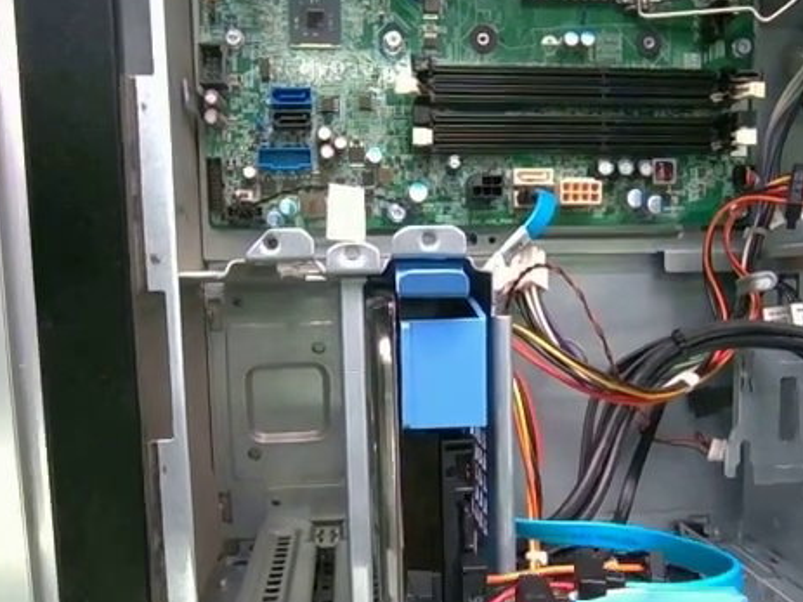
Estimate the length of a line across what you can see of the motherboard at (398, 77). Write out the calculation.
True size ≈ 24.4 cm
Edges: (198, 77), (750, 77)
Size in the image = 750 - 198 = 552 px
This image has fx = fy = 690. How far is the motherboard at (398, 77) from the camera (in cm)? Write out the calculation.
Depth = focal length × true size / size in the image = 690 × 24.4 / 552 = 30.5 cm
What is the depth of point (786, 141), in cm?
33.6
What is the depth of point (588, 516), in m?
0.27
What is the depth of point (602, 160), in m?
0.31
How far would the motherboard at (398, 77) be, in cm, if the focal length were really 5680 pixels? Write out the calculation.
Depth = focal length × true size / size in the image = 5680 × 24.4 / 552 = 251.1 cm
